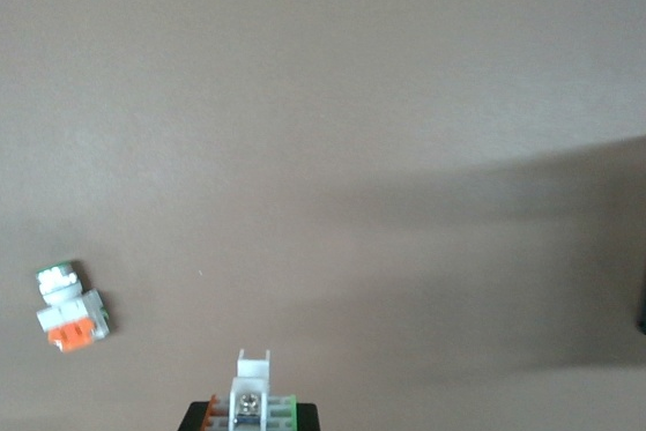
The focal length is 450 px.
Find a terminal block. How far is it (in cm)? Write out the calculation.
Pixel: (74, 317)
Opposite edges: (49, 267), (86, 344)
Apparent size = sqrt((86 - 49)**2 + (344 - 267)**2) = 85 px
True size ~ 6.3 cm
Depth = focal length * true size / apparent size = 450 * 6.3 / 85 = 33.4 cm
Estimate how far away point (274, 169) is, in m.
0.332
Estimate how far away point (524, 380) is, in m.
0.369
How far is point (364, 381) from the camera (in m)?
0.369
